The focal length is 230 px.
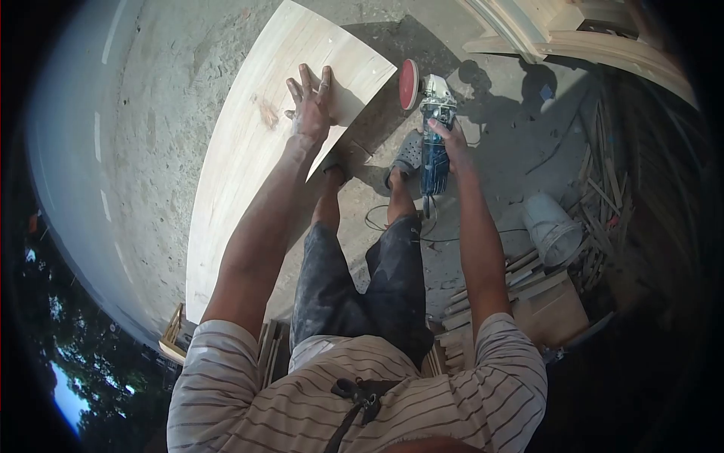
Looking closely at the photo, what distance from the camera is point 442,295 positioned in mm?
1769

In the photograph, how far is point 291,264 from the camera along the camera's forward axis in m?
1.532

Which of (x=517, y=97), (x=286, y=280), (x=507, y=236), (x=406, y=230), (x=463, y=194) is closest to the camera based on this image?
(x=463, y=194)

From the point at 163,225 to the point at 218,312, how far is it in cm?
189.0

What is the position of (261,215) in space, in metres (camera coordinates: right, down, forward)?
(-0.134, -0.009, 0.289)

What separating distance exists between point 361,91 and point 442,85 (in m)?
0.171

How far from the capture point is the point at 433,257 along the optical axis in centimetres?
148.1

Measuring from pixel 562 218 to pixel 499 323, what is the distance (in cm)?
106.5

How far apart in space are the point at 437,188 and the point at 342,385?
0.414 meters

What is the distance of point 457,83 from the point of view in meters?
0.761

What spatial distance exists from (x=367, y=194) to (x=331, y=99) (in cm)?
69.3

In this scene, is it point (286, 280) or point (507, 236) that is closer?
point (507, 236)

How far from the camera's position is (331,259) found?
67.2 centimetres

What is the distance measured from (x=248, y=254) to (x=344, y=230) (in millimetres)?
1031

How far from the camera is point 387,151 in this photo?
0.984m

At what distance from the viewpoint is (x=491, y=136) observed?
3.045ft

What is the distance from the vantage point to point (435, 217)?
1234 millimetres

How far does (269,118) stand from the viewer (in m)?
0.473

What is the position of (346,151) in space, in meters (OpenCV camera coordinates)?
(-0.069, -0.324, 1.023)

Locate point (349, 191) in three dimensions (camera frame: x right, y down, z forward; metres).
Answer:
(-0.060, -0.152, 1.132)

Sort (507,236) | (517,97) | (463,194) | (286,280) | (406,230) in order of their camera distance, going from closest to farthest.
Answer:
(463,194) → (406,230) → (517,97) → (507,236) → (286,280)

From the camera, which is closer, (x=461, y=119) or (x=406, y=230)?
(x=406, y=230)

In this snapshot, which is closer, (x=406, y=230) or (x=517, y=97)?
(x=406, y=230)
